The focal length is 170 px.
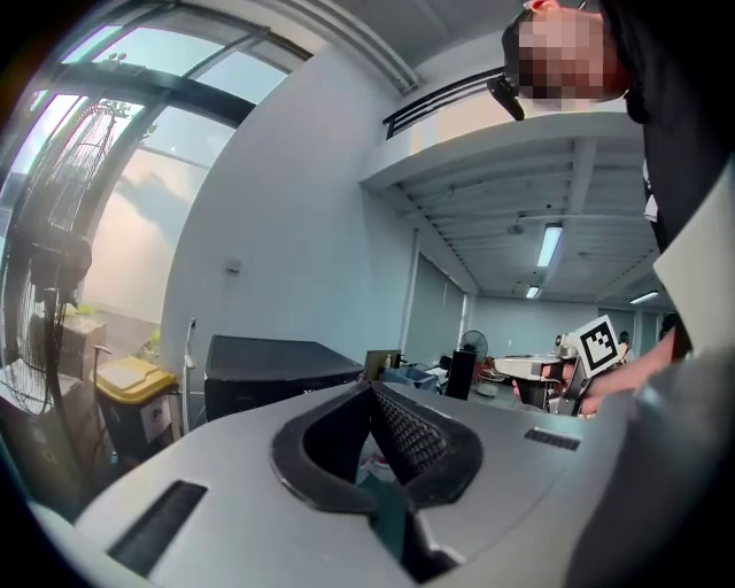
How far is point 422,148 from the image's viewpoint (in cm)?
110.7

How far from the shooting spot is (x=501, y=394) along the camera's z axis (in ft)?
9.748

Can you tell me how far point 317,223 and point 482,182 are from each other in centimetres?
177.4

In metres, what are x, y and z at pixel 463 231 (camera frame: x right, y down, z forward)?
(1.529, -1.022, 2.506)

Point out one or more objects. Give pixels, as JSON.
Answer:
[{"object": "yellow bin", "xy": [125, 376]}]

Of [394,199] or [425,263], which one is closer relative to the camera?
[394,199]

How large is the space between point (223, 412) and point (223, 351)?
0.930 ft

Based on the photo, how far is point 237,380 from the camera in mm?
390

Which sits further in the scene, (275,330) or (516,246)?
(516,246)

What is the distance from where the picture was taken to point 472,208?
192.6cm

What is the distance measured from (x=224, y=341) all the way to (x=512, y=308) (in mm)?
6579

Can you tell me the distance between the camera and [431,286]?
318.9cm

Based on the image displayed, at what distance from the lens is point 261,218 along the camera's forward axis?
1.007 m

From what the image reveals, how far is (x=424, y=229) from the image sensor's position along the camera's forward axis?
2.437 m

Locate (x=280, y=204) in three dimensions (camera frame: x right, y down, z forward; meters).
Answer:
(-0.633, -0.647, 1.090)

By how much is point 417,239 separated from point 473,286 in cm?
355.9

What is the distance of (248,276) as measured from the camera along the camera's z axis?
3.238 ft

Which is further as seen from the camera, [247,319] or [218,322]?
[247,319]
